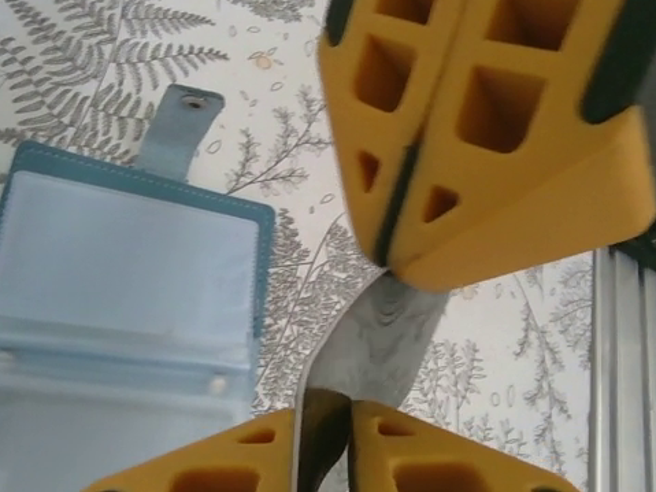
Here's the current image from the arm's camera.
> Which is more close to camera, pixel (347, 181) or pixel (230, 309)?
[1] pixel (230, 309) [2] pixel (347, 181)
[2]
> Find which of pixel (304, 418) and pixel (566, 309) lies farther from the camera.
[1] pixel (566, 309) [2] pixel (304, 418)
[1]
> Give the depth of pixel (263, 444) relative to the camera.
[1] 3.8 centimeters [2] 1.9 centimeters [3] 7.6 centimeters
[3]
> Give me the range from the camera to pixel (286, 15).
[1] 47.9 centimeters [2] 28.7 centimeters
[2]
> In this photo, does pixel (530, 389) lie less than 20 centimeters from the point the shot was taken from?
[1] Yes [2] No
[2]
